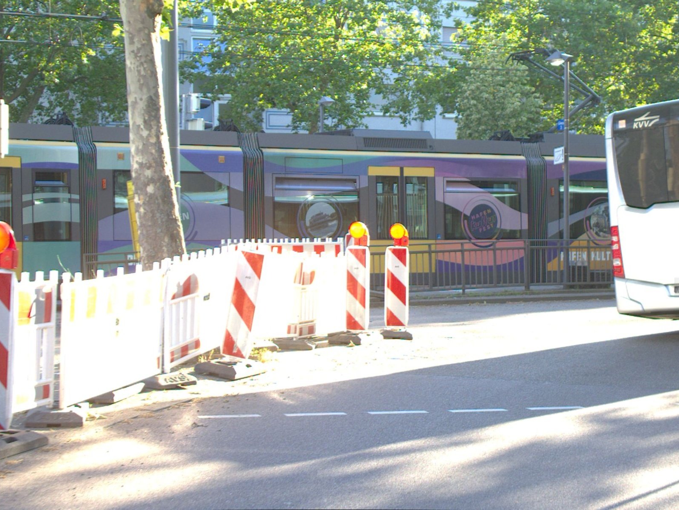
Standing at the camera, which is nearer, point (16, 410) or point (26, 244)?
point (16, 410)

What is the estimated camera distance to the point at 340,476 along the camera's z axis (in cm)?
906

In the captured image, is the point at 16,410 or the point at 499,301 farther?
the point at 499,301

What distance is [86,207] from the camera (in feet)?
84.2

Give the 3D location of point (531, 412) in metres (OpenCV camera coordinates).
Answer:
(1.59, 1.29, 12.10)

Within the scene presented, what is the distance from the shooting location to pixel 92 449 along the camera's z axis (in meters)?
9.72

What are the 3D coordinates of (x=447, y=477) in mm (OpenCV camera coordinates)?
(669, 1371, 9043)

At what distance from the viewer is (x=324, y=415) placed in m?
11.7

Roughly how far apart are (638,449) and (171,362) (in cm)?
440

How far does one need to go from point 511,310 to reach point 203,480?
1656cm

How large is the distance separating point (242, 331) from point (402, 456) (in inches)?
171

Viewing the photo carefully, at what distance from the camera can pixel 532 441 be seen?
413 inches

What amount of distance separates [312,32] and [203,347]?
3730cm

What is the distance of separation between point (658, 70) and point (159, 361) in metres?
44.4

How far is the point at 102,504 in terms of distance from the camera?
802cm

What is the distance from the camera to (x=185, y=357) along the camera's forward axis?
1319 centimetres

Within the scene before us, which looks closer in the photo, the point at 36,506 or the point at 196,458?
the point at 36,506

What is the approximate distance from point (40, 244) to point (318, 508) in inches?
704

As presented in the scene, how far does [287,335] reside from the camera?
16059 mm

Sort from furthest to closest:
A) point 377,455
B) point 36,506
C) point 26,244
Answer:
point 26,244 → point 377,455 → point 36,506

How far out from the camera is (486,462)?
958 cm

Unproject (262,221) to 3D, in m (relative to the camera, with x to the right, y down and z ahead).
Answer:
(-1.46, -0.63, 27.52)

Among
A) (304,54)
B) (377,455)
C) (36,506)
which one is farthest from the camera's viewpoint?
(304,54)
